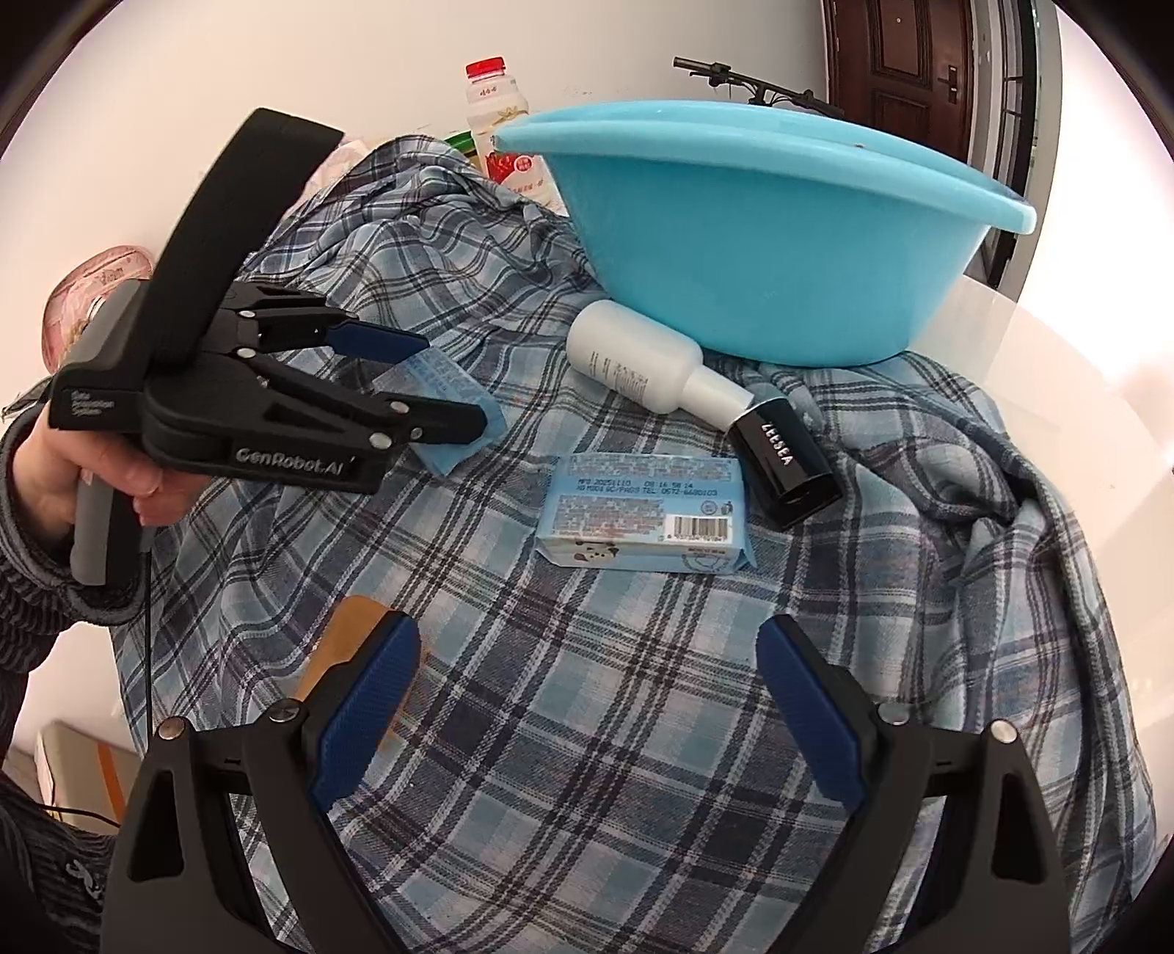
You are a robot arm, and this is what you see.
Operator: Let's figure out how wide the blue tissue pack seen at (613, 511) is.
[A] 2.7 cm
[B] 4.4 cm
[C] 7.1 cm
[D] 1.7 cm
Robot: B
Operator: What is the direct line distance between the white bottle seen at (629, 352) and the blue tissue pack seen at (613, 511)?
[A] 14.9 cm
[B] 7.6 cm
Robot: B
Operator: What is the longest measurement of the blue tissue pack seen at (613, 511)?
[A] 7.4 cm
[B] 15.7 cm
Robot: A
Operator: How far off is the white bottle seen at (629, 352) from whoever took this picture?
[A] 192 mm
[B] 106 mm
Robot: A
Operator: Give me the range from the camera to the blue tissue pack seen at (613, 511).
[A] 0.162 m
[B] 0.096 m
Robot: A
